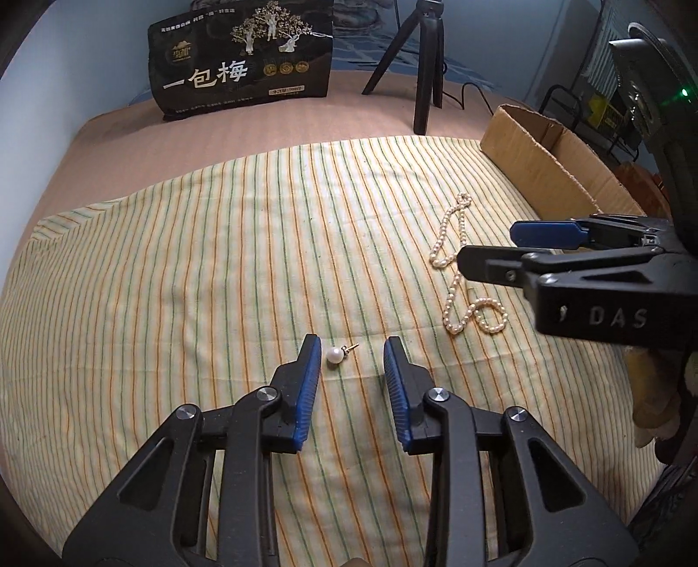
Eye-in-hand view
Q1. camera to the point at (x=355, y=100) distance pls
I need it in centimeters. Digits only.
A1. 30.9

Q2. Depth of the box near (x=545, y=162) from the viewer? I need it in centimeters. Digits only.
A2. 17.5

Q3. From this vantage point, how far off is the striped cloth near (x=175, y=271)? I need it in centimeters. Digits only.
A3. 14.6

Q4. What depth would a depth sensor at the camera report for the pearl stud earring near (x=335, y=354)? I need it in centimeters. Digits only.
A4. 13.1

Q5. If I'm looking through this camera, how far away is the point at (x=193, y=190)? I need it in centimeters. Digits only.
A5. 18.2

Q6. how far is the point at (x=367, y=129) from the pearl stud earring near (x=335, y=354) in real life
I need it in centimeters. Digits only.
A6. 23.6

